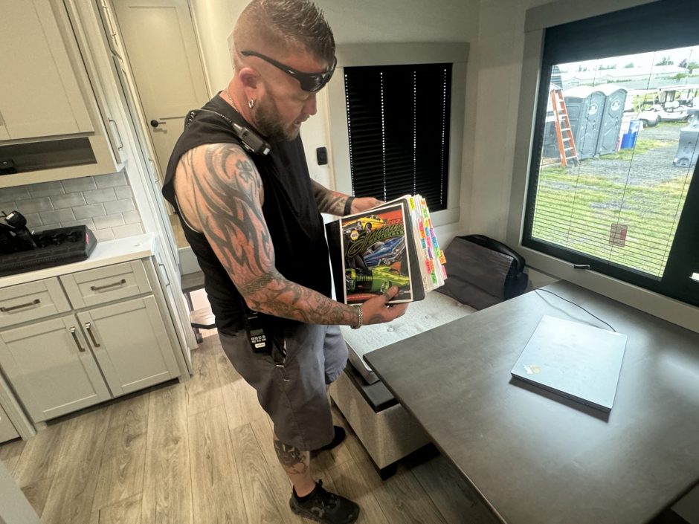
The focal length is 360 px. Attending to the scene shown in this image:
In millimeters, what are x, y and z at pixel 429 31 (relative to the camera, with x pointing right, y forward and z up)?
(437, 1939, 1259)

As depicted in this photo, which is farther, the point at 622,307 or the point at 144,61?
the point at 144,61

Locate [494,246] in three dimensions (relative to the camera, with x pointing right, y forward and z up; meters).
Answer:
(0.85, 2.07, 0.09)

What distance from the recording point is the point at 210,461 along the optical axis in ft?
5.73

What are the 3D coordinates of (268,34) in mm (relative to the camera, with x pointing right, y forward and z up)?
(-195, 850, 544)

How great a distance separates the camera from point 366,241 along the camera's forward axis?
1.14m

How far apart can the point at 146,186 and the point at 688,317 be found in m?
2.93

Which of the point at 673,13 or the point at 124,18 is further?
the point at 124,18

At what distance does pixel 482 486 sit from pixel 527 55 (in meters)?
1.92

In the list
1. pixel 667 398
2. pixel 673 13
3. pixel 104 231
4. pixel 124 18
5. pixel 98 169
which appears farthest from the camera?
pixel 124 18

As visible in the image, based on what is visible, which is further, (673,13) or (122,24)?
(122,24)

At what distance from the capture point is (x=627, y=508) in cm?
73

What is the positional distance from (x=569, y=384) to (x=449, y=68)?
182 cm

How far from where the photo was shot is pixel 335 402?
1.89m

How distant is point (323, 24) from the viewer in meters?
0.89

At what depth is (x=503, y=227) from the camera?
85.7 inches

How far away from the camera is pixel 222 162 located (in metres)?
0.84

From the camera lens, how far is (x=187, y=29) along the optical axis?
12.2 ft

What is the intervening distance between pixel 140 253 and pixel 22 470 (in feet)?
4.01

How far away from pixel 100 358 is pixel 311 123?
1.77 meters

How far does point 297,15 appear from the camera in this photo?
0.85 meters

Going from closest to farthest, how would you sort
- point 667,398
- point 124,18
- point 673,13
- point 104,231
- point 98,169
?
point 667,398
point 673,13
point 98,169
point 104,231
point 124,18

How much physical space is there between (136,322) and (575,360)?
213 centimetres
